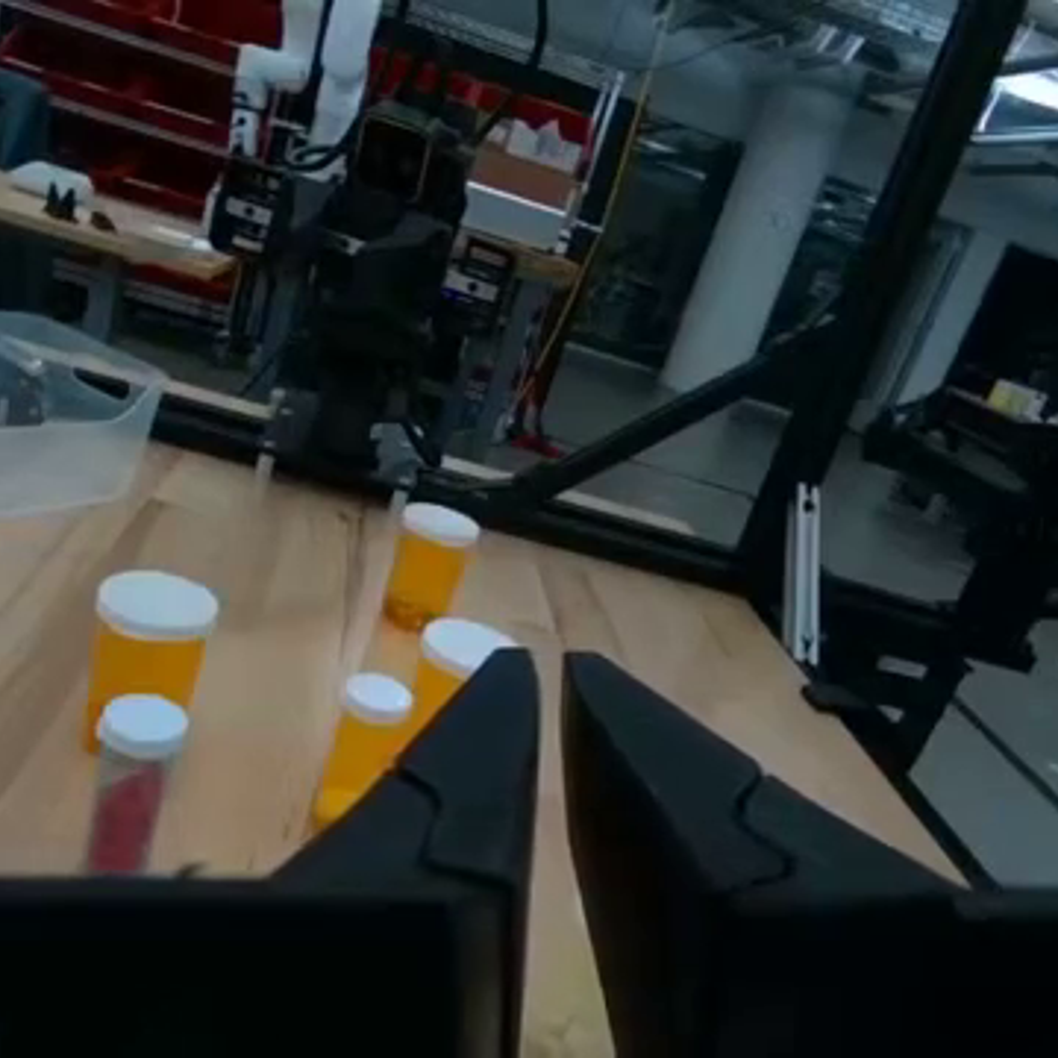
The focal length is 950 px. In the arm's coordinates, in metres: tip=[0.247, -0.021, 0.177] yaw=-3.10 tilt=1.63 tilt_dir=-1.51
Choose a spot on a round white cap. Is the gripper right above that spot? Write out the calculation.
Round white cap: at (142, 721)
Going straight down, the gripper lands: below the image
Offset right in the image ≈ -0.082 m
Offset up in the image ≈ 0.173 m
Image right, in the arm's axes = (cos(yaw), sin(yaw)) = (cos(-3.10), sin(-3.10)) = (-0.999, -0.042)
Image up, in the arm's axes = (-sin(yaw), cos(yaw)) = (0.042, -0.999)
Move = offset right × image right + offset up × image up = -0.082 × (-0.999, -0.042) + 0.173 × (0.042, -0.999) = (0.089, -0.169) m
New position = tip + move = (0.247, -0.021) + (0.089, -0.169) = (0.336, -0.190) m
Length of the move = √(0.089² + (-0.169)²) = 0.191 m
Lined up (within 0.02 m)? 0.191 ≥ 0.02, so no
